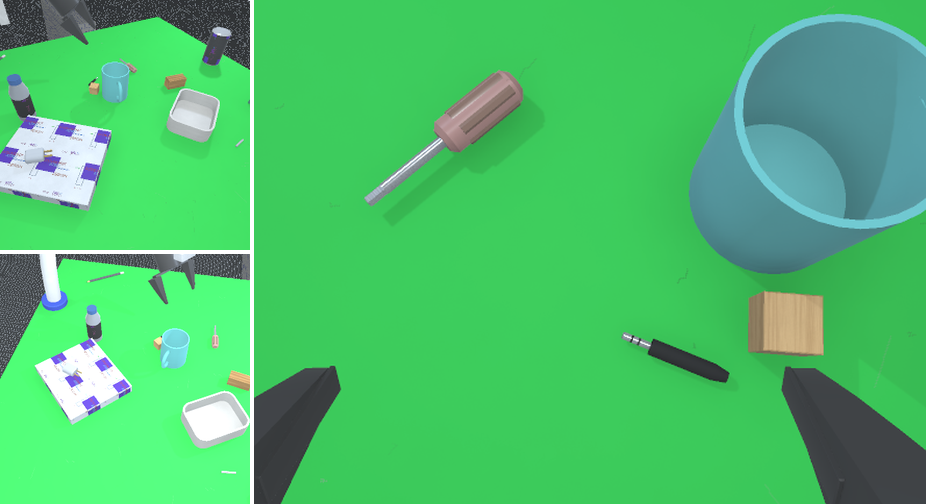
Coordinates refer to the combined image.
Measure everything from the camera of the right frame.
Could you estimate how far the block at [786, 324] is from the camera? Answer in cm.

The depth is 24.4 cm.

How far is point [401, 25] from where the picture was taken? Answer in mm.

It's 302 mm away.

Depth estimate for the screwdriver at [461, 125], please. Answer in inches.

Roughly 10.6 in.

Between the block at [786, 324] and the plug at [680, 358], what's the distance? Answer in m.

About 0.048 m.

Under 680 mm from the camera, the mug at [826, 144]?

Yes.

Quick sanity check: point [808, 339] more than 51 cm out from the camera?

No.

